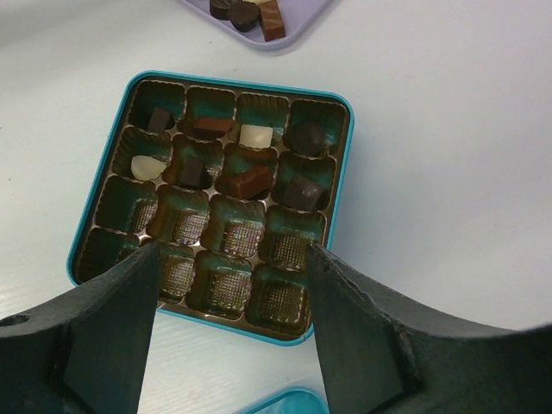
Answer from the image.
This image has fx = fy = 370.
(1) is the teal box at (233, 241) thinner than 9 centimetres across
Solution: no
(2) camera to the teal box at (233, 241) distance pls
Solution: about 0.303 metres
